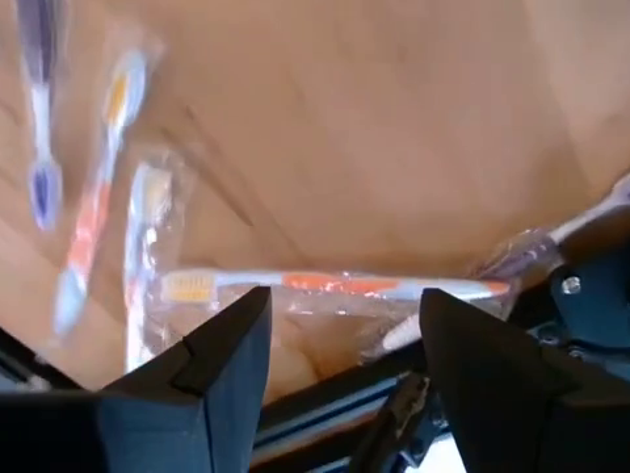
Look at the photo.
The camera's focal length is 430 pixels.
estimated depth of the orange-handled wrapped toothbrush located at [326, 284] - 23.6cm
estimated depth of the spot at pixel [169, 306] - 24.4cm
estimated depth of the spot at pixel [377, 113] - 19.0cm
